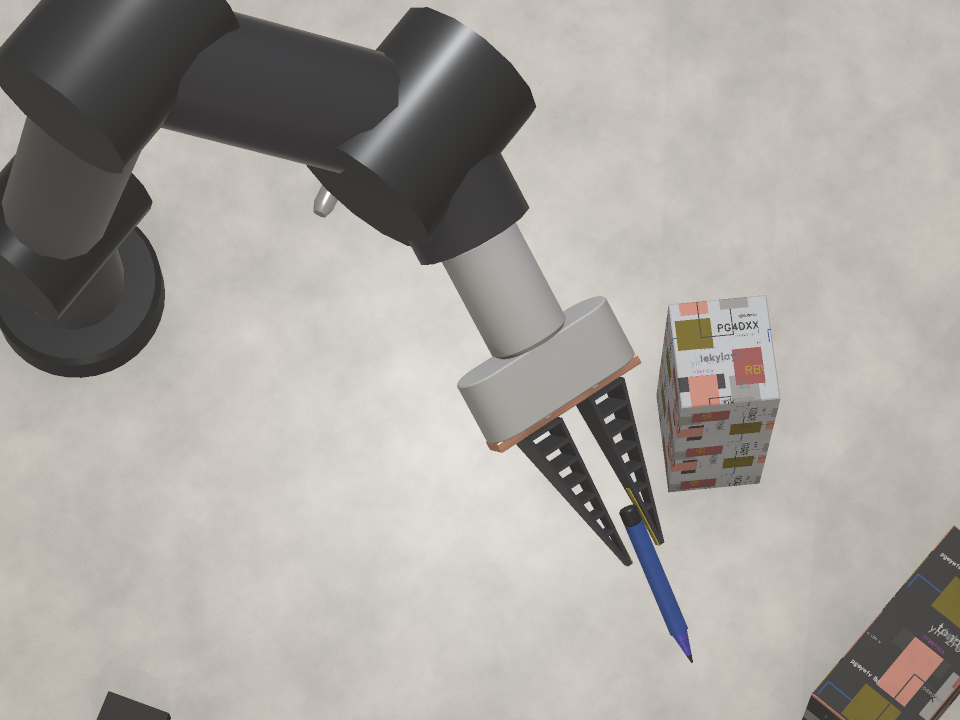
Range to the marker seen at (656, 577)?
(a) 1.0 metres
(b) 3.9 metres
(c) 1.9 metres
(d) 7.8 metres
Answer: c
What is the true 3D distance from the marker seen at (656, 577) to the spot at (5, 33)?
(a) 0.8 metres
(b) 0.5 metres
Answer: a
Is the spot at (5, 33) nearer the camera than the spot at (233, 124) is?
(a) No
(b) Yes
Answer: a
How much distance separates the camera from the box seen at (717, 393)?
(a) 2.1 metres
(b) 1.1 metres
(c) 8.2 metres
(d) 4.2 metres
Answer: a
